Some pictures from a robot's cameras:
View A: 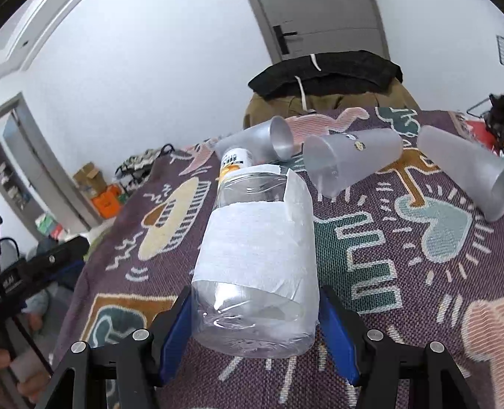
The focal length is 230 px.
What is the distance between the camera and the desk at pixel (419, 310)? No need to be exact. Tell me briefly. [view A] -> Maybe 145 millimetres.
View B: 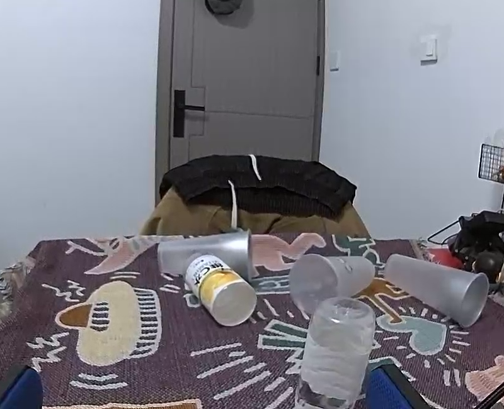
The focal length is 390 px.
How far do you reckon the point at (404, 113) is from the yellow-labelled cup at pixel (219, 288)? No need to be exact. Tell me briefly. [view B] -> About 1255 millimetres apart.
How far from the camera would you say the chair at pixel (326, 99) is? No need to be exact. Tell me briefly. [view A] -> The depth is 635 millimetres.
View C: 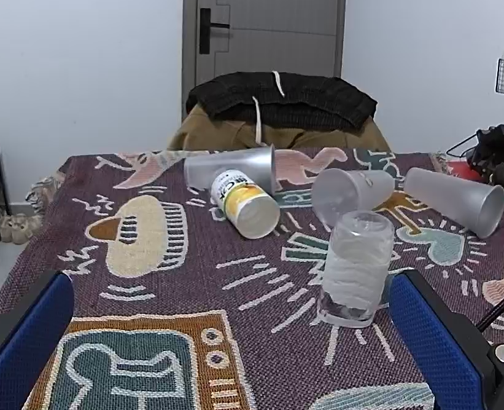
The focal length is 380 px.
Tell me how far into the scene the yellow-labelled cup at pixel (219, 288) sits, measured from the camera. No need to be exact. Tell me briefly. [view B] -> Around 468 millimetres.
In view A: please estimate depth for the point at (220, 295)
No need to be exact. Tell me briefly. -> Looks like 91 millimetres.
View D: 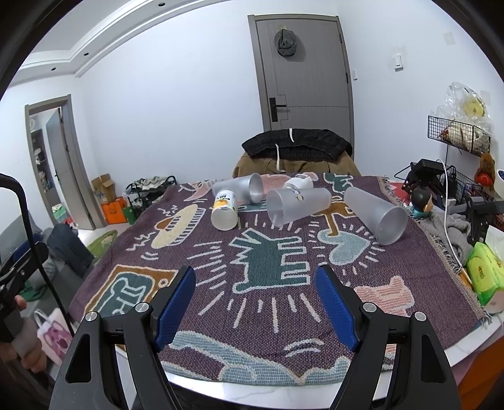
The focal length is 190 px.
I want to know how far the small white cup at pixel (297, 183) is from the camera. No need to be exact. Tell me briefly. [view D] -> It's roughly 503 millimetres from the lens.
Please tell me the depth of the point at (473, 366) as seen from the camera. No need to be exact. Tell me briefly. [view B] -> The point at (473, 366) sits about 405 millimetres away.
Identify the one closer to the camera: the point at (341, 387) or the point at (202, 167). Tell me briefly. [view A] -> The point at (341, 387) is closer.
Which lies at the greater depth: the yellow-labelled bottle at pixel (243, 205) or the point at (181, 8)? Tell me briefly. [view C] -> Looks like the point at (181, 8).
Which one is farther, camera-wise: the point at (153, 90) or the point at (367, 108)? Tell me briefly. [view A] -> Looks like the point at (153, 90).
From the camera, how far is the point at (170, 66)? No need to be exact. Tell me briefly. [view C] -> Maybe 1770 millimetres.
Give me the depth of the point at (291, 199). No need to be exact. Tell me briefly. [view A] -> Estimated at 128 millimetres.
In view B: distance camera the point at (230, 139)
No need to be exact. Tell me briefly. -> Close to 1958 millimetres.
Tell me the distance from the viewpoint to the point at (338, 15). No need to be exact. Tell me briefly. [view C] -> Close to 1856 millimetres.
